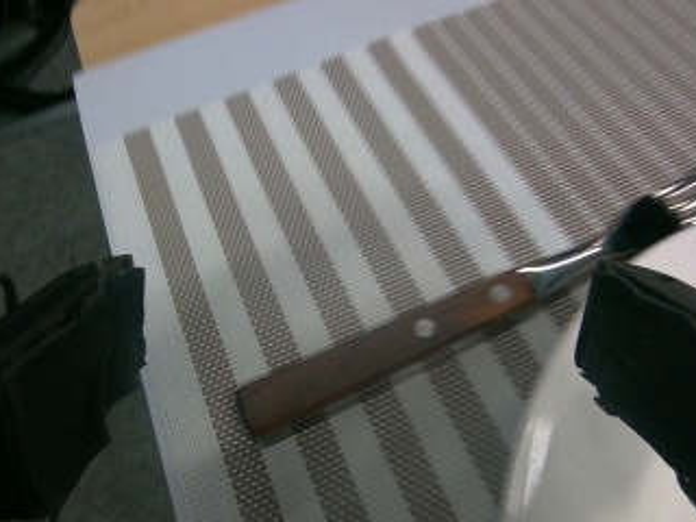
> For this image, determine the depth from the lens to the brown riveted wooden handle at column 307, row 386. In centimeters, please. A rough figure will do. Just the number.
14
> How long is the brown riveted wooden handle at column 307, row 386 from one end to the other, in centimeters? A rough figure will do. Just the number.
10
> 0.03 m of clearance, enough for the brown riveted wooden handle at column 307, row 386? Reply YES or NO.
YES.
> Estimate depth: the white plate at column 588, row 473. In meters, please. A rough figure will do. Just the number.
0.11
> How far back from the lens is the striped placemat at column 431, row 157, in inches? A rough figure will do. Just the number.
7
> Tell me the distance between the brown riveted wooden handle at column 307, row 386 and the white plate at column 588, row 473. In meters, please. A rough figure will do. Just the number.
0.08
